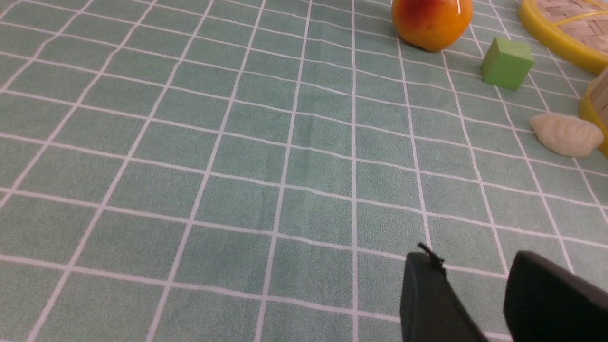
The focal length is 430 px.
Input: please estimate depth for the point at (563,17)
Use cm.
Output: about 53 cm
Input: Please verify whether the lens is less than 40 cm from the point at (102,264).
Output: yes
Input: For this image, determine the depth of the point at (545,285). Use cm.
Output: about 10 cm
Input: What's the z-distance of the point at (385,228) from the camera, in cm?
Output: about 27 cm
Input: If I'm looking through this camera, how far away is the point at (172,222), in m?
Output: about 0.24 m
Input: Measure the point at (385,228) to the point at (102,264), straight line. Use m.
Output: about 0.16 m
